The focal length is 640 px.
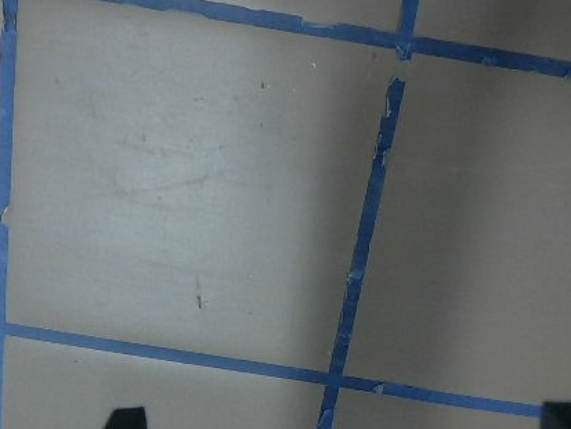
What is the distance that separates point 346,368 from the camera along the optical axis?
1.499ft

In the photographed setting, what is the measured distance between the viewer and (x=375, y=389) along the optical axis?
1.511ft

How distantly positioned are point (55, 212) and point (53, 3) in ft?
0.44

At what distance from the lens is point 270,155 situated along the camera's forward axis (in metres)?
0.41

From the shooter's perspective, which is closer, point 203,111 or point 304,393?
point 203,111

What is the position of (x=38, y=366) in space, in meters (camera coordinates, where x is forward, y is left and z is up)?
(0.464, 0.177, -0.108)

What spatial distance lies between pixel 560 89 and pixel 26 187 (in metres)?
0.34

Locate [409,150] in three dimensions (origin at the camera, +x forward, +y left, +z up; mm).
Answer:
(403, -78, 41)

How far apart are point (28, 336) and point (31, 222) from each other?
3.43 inches

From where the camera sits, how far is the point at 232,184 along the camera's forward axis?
41.4 cm

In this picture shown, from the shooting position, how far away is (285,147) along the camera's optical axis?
405 millimetres

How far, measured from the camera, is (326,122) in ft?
1.31

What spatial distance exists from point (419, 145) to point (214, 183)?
0.435 feet

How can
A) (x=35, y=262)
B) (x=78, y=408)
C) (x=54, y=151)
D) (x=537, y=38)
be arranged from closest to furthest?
(x=537, y=38) < (x=54, y=151) < (x=35, y=262) < (x=78, y=408)

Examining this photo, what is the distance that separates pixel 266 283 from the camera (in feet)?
1.43

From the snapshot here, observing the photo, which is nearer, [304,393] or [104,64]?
[104,64]

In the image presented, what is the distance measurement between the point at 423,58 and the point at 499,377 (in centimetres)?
23.0

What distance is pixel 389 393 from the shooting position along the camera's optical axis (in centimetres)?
46.2

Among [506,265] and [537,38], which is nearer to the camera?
[537,38]

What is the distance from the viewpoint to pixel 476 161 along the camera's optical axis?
15.90 inches

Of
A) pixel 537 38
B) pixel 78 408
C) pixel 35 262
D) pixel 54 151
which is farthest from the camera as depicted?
pixel 78 408

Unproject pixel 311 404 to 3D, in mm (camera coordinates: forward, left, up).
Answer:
(467, -19, -137)

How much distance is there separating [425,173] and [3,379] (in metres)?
0.33
